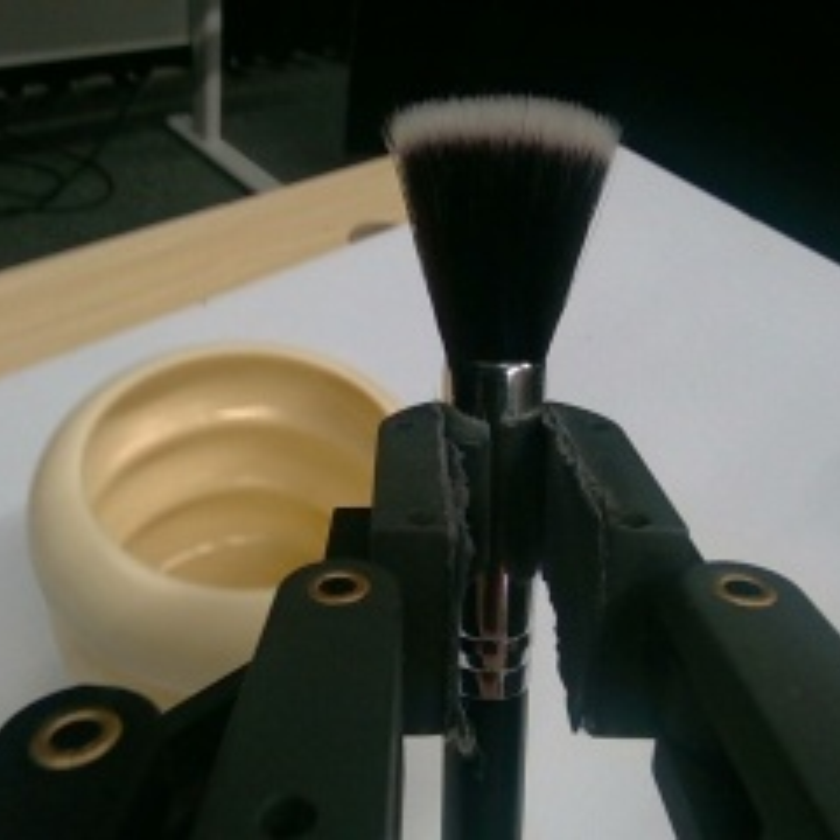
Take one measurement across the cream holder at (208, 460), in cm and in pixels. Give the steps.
Actual span ≈ 10.1 cm
Edges: (63, 659), (300, 352)
Apparent span = √((300 − 63)² + (659 − 352)²) = 388 px
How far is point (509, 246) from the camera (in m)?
0.079
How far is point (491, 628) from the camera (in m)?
0.091
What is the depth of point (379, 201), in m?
0.529
